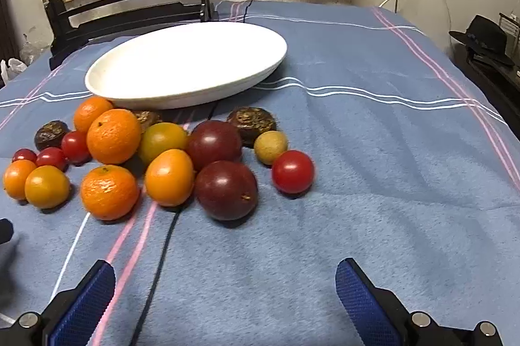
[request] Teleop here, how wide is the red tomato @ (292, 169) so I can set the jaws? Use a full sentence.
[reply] The red tomato @ (292, 169) is roughly 0.029 m across.
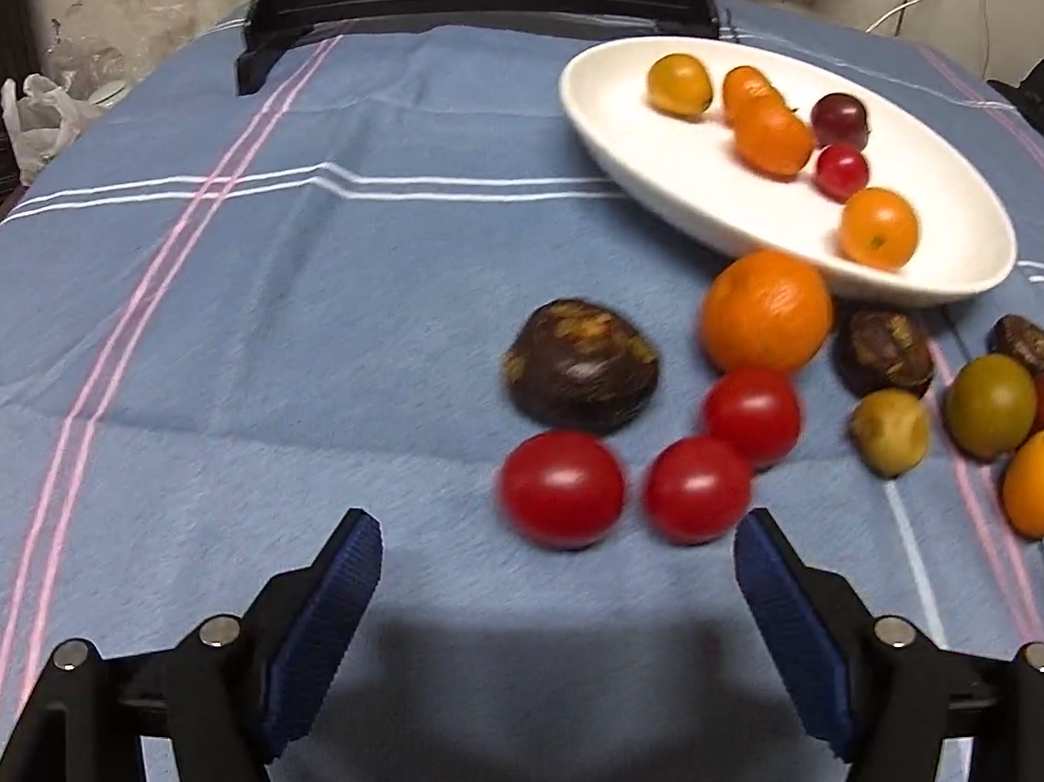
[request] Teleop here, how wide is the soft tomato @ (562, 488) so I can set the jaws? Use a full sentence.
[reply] The soft tomato @ (562, 488) is roughly 0.030 m across.
